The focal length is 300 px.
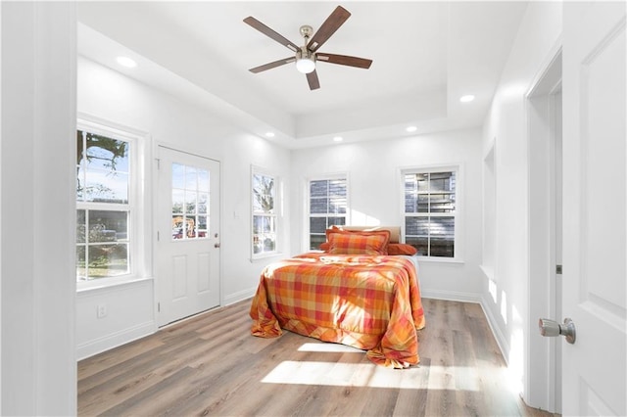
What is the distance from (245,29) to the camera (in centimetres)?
280

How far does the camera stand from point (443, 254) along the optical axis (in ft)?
15.1

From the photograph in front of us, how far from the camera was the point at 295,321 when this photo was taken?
3062 mm

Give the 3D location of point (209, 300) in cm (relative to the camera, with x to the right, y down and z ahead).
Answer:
(-134, 117, 385)

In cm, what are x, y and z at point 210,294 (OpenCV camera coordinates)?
(-133, 110, 387)

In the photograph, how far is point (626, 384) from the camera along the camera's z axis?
583mm

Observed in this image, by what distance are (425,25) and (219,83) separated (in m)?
2.22

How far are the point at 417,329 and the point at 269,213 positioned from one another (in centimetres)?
301

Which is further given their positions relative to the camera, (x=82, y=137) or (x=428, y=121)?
(x=428, y=121)

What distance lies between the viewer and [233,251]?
4.27 m

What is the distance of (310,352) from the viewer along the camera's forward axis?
2.63m

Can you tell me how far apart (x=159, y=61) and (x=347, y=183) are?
3293 millimetres

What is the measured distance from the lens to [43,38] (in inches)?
16.6

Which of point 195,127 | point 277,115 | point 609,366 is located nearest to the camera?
point 609,366

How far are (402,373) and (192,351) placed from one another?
1.79 metres

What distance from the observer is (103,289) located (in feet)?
8.79

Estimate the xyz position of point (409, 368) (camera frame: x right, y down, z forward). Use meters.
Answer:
(0.75, 1.25, 2.35)

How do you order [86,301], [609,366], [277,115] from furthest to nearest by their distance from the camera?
1. [277,115]
2. [86,301]
3. [609,366]

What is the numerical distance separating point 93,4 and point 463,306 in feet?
16.3

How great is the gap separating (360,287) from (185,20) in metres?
2.86

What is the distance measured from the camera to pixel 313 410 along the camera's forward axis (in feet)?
6.08

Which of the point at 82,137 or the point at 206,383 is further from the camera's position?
the point at 82,137

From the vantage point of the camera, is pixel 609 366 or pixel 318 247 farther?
pixel 318 247
